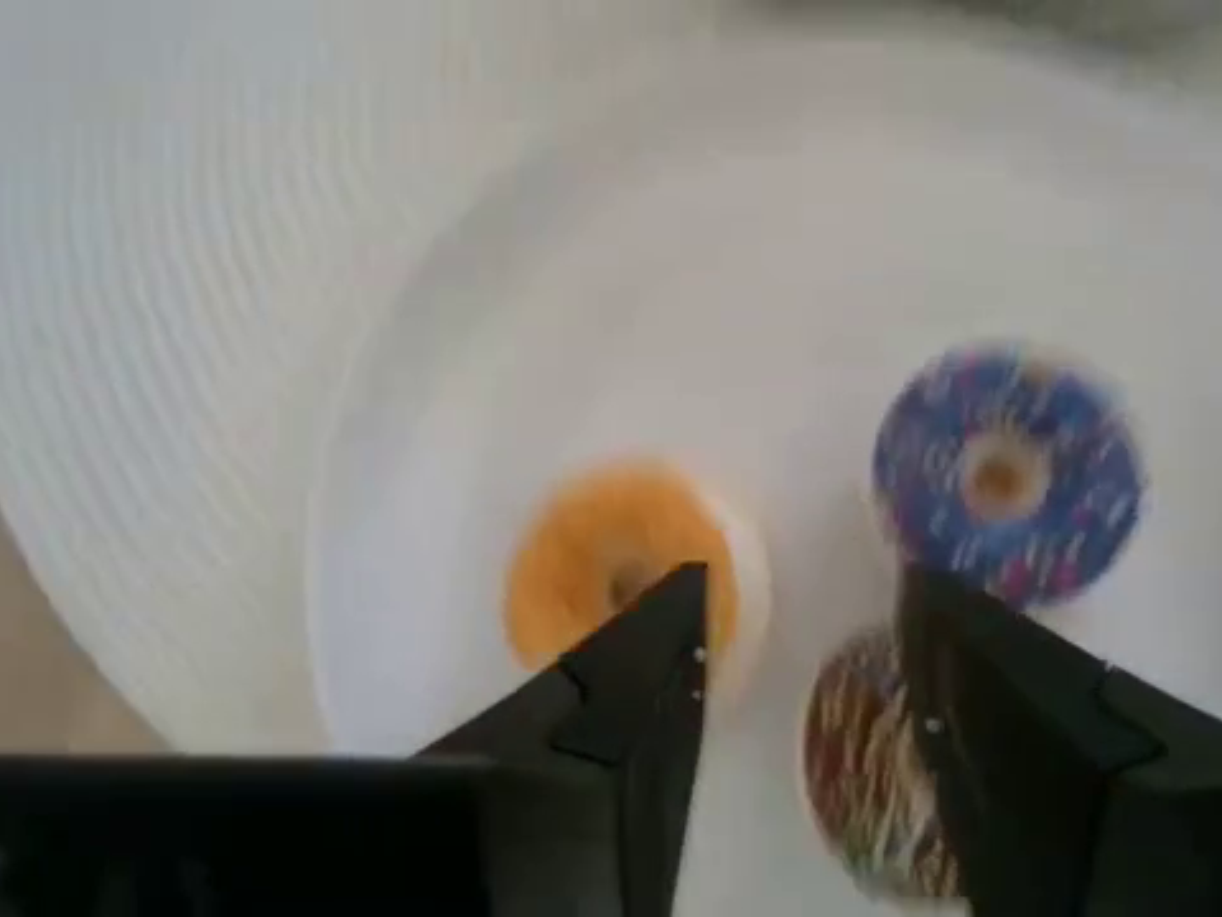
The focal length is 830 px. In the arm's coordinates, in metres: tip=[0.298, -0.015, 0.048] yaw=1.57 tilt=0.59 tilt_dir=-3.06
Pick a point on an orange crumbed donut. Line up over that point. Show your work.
Orange crumbed donut: at (622, 526)
Spot straight below the gripper: (796, 627)
Error right in the picture ≈ -0.029 m
Error up in the picture ≈ 0.016 m
Picture right, in the arm's axes = (cos(yaw), sin(yaw)) = (cos(1.57), sin(1.57)) = (0.001, 1.000)
Picture up, in the arm's axes = (-sin(yaw), cos(yaw)) = (-1.000, 0.001)
Move = error right × picture right + error up × picture up = -0.029 × (0.001, 1.000) + 0.016 × (-1.000, 0.001) = (-0.016, -0.029) m
New position = tip + move = (0.298, -0.015) + (-0.016, -0.029) = (0.282, -0.044) m
Distance to move = √((-0.016)² + (-0.029)²) = 0.033 m
Lined up already (within 0.02 m)? 0.033 ≥ 0.02, so no
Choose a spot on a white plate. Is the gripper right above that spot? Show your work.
White plate: at (859, 202)
Spot straight below the gripper: (796, 627)
Error right in the picture ≈ 0.014 m
Error up in the picture ≈ 0.085 m
Picture right, in the arm's axes = (cos(yaw), sin(yaw)) = (cos(1.57), sin(1.57)) = (0.001, 1.000)
Picture up, in the arm's axes = (-sin(yaw), cos(yaw)) = (-1.000, 0.001)
Move = error right × picture right + error up × picture up = 0.014 × (0.001, 1.000) + 0.085 × (-1.000, 0.001) = (-0.085, 0.014) m
New position = tip + move = (0.298, -0.015) + (-0.085, 0.014) = (0.213, -0.001) m
Distance to move = √((-0.085)² + 0.014²) = 0.086 m
Lined up (within 0.02 m)? 0.086 ≥ 0.02, so no
